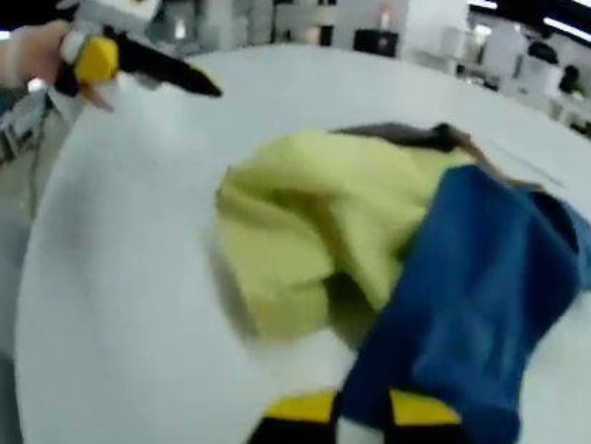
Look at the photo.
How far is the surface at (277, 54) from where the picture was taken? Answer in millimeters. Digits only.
1100

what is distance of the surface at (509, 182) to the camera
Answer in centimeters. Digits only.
25.0

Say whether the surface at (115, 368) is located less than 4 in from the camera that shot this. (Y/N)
N

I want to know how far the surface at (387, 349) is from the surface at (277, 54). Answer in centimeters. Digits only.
125.0

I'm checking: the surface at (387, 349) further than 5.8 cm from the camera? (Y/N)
Y

